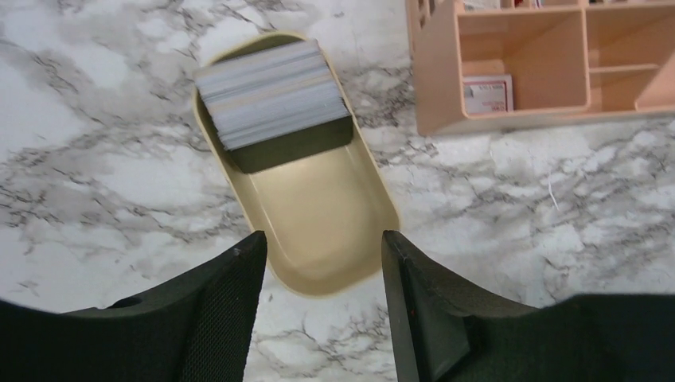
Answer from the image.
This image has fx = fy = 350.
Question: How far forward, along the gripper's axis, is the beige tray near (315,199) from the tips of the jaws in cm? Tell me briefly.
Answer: 9.8 cm more.

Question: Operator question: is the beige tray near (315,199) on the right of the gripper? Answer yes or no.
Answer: No.

